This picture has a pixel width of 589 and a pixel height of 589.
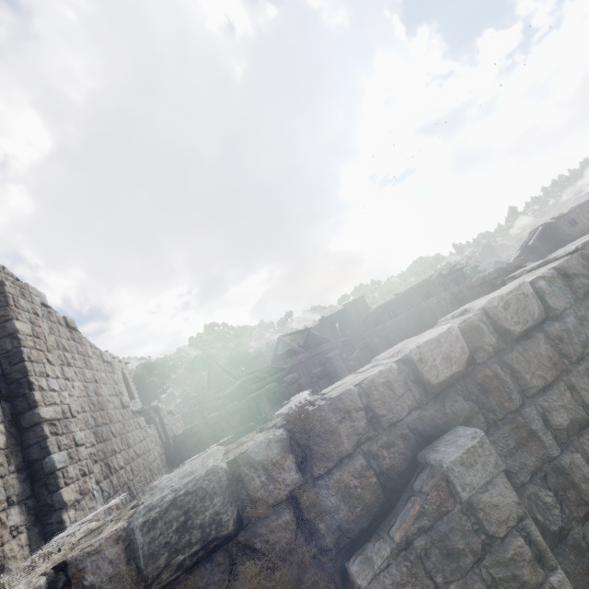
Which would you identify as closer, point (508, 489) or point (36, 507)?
point (508, 489)

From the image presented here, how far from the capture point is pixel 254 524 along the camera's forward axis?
2035mm

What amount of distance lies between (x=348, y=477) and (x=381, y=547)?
438mm

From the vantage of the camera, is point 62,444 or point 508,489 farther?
point 62,444

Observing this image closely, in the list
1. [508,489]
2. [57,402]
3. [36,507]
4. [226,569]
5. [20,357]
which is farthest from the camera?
[57,402]

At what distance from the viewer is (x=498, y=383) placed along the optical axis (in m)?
2.73

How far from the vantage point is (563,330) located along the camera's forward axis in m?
3.05

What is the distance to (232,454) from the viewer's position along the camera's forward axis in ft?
7.59

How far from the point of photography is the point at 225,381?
97.6ft

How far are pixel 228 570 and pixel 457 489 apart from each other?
164 cm

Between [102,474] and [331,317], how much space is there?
43.0m

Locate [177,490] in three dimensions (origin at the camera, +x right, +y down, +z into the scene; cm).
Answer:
(-80, 133, 200)

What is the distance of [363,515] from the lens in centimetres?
219

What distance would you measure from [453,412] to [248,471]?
5.87 feet

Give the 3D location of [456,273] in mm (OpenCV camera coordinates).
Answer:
(16788, -2140, 30438)

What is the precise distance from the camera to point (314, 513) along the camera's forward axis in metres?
2.12

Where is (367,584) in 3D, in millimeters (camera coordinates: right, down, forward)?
(444, 1763, 1788)

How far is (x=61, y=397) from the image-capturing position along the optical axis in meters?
6.85

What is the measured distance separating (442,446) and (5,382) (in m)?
7.92

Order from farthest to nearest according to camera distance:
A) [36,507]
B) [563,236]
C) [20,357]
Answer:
[563,236] → [20,357] → [36,507]

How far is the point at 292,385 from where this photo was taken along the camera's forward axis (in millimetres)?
16250

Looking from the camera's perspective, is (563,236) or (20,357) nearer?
(20,357)

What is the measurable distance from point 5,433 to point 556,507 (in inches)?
319
